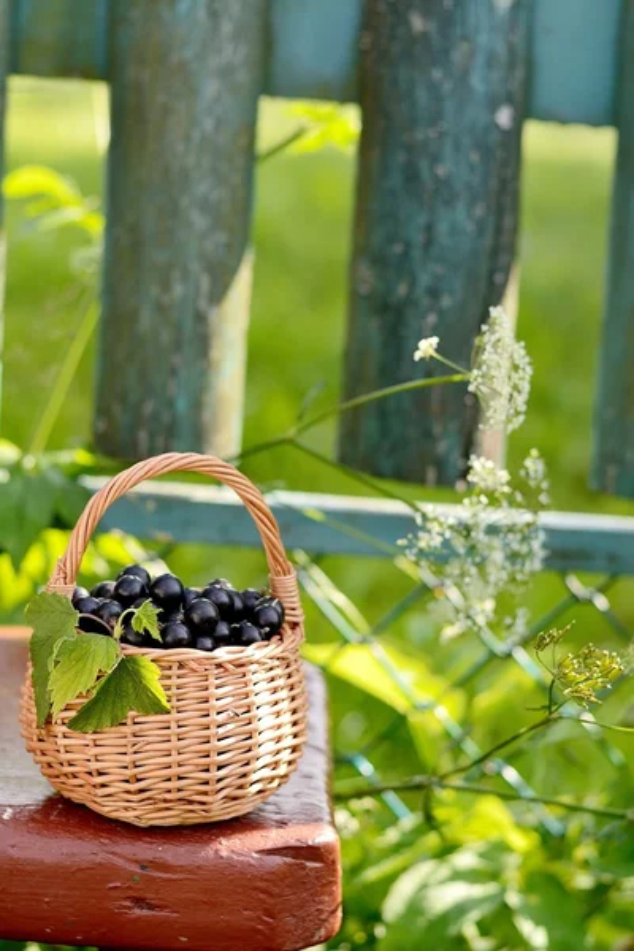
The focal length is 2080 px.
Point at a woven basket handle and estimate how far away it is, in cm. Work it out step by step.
Position in the image: (184, 465)
Opposite edges: (83, 512), (279, 534)
Span in pixels = √((279 - 83)² + (534 - 512)²) = 197 px
Physical span ≈ 9.5 cm
Distance from the camera = focal length · physical span / span in pixels = 2080 · 9.5 / 197 = 100.3 cm
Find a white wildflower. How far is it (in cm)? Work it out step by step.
Position in the image: (484, 552)
Opposite edges: (463, 634), (503, 469)
Span in pixels = √((503 - 463)² + (634 - 469)²) = 170 px
Physical span ≈ 9.3 cm
Distance from the camera = focal length · physical span / span in pixels = 2080 · 9.3 / 170 = 113.8 cm
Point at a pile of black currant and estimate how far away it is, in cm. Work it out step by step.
Position in the image: (181, 611)
Opposite edges: (73, 601), (282, 620)
Span in pixels = √((282 - 73)² + (620 - 601)²) = 210 px
Physical span ≈ 10.0 cm
Distance from the camera = focal length · physical span / span in pixels = 2080 · 10.0 / 210 = 99.0 cm
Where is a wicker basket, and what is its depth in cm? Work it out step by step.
Position in the image: (202, 691)
Opposite edges: (160, 824), (233, 469)
Span in pixels = √((233 - 160)² + (824 - 469)²) = 362 px
Physical span ≈ 16.9 cm
Distance from the camera = focal length · physical span / span in pixels = 2080 · 16.9 / 362 = 97.1 cm
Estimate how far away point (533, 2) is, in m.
1.29
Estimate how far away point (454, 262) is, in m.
1.27
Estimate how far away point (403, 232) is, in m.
1.27
